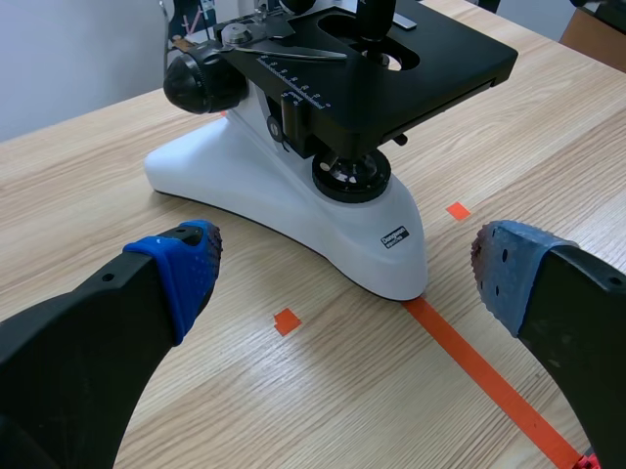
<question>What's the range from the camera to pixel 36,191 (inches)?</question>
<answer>16.1 in</answer>
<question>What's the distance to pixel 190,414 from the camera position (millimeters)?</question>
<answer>280 mm</answer>
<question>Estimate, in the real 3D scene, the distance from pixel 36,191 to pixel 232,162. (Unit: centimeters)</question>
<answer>22.7 cm</answer>
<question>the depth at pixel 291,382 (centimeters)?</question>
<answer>29.6 cm</answer>
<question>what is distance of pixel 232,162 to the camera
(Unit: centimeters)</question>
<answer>36.2 cm</answer>
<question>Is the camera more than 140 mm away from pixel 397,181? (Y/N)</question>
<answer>Y</answer>
